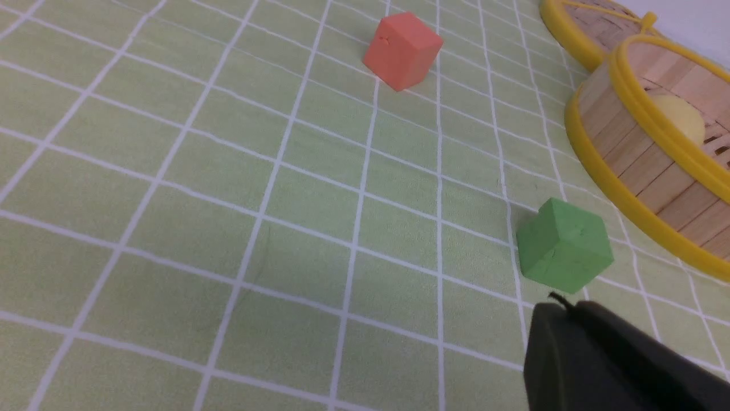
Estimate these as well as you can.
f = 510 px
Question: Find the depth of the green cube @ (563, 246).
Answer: about 27.5 cm

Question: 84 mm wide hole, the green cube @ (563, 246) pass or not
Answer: yes

